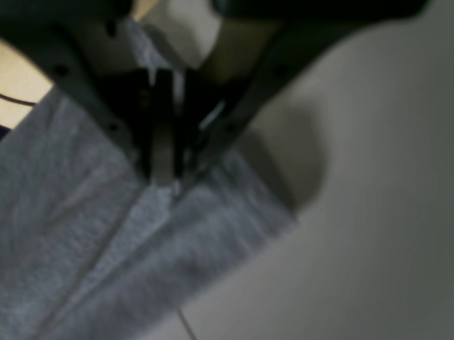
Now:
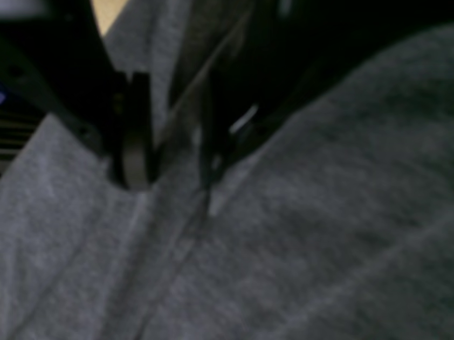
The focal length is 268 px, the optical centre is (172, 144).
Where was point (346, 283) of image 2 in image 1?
[104, 269]
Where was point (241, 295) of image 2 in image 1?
[61, 278]
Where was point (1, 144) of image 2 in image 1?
out of view
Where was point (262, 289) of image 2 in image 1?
[71, 274]
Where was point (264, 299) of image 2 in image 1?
[70, 280]
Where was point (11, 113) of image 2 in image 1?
out of view
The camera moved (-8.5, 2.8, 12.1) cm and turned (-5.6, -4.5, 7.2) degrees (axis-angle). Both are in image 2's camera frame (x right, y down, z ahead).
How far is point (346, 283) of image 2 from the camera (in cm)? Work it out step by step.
In image 1: (104, 269)
Lens distortion: too large to triangulate
Depth ≈ 10.4 cm
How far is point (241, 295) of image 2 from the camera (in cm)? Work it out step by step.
In image 1: (61, 278)
Lens distortion: too large to triangulate
Depth ≈ 12.0 cm
